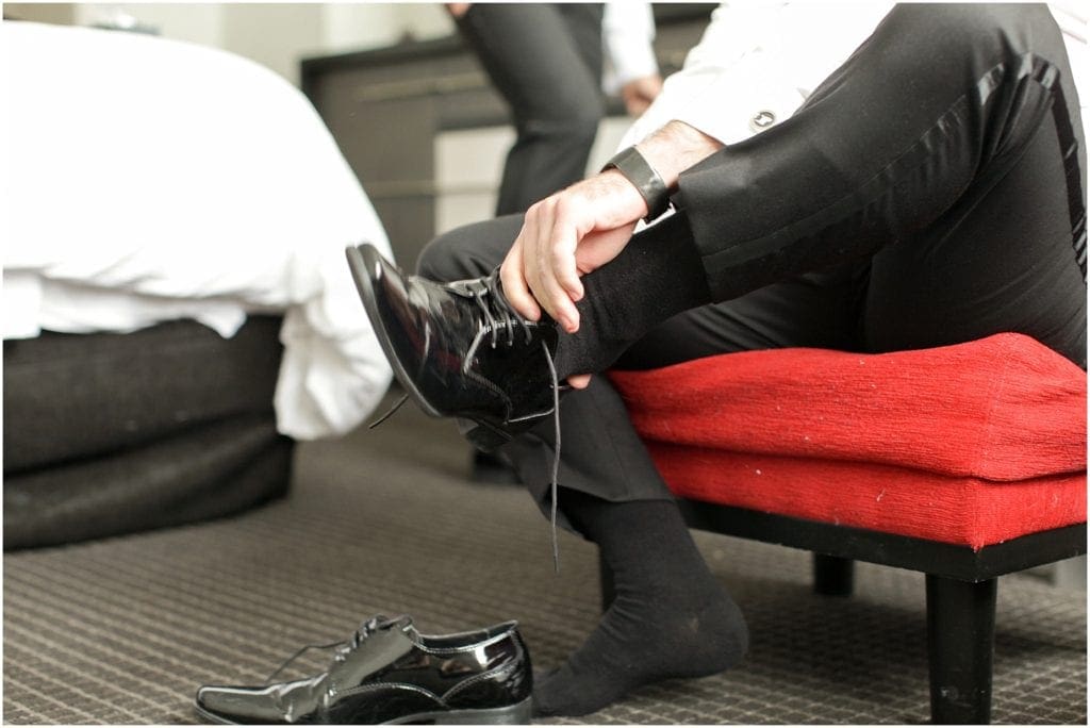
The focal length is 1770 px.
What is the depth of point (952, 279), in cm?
160.0
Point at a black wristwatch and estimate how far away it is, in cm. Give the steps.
Pixel: (642, 180)
Endpoints: (621, 150), (665, 211)
Size in the image = √((665 − 621)² + (211 − 150)²) = 75 px
Physical size ≈ 6.4 cm
Depth = focal length × physical size ÷ size in the image = 1770 × 6.4 ÷ 75 = 151.0 cm
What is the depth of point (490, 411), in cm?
153.7
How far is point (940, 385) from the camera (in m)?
1.558
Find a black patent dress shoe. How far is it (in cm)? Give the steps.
Pixel: (459, 347)
Endpoints: (346, 253), (546, 416)
Size in the image = √((546 − 346)² + (416 − 253)²) = 258 px
Physical size ≈ 22.0 cm
Depth = focal length × physical size ÷ size in the image = 1770 × 22.0 ÷ 258 = 150.9 cm
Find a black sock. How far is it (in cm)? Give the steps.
Pixel: (643, 609)
Endpoints: (601, 708), (672, 502)
Size in the image = √((672 − 601)² + (708 − 502)²) = 218 px
Physical size ≈ 20.9 cm
Depth = focal length × physical size ÷ size in the image = 1770 × 20.9 ÷ 218 = 169.7 cm
